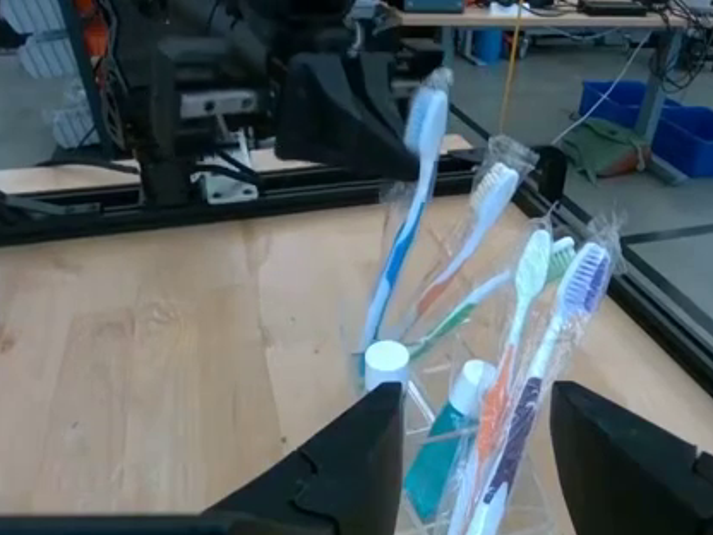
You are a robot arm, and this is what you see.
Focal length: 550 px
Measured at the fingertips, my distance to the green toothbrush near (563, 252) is 6.8 inches.
